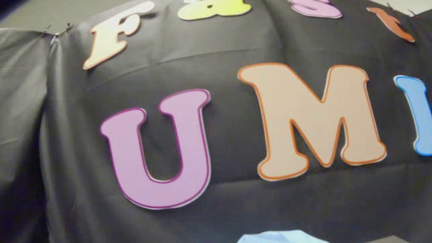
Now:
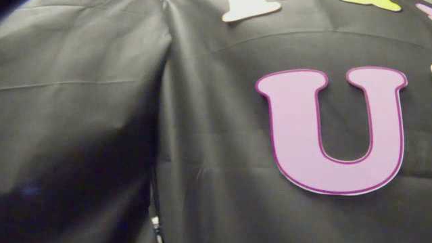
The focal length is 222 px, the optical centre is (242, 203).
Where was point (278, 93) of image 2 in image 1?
[114, 134]
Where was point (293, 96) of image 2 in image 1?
[123, 134]
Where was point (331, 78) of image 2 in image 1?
[149, 111]
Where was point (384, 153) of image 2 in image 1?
[194, 167]
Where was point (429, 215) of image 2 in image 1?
[253, 212]
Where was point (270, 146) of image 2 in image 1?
[115, 178]
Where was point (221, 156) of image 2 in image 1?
[85, 189]
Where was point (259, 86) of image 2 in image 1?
[102, 130]
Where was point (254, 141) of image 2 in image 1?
[104, 175]
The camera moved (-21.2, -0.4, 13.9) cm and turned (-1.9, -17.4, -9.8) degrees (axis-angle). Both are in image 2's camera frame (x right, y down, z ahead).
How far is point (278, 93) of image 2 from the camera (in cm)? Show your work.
In image 1: (114, 134)
Lens distortion: too large to triangulate
Estimated depth ≈ 41.0 cm
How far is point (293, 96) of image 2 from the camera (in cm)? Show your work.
In image 1: (123, 134)
Lens distortion: too large to triangulate
Estimated depth ≈ 40.0 cm
